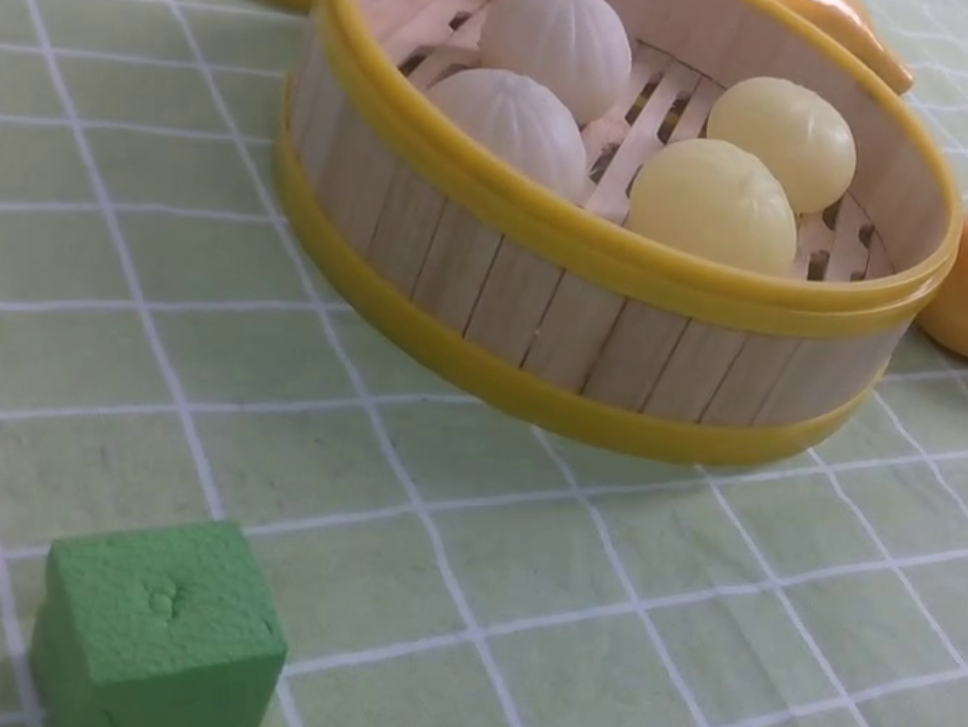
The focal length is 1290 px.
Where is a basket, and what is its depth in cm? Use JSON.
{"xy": [677, 358], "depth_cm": 35.0}
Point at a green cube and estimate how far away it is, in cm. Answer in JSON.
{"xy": [156, 634], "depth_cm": 23.1}
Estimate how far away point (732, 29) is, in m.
0.489
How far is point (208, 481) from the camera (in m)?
0.303
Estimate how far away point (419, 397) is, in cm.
35.3
